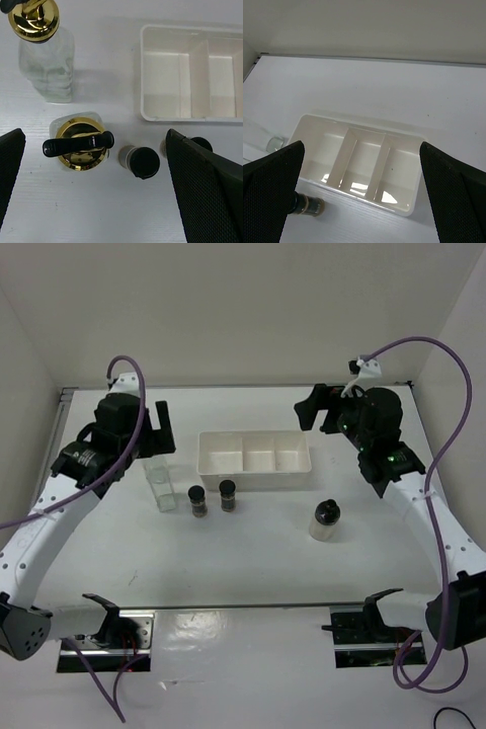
Input: How far must you still advance to be level with the tray seen at column 165, row 83?
Output: about 9.1 inches
Input: Operator question: is the tray seen at column 165, row 83 on the right of the gripper? Yes or no?
Output: yes
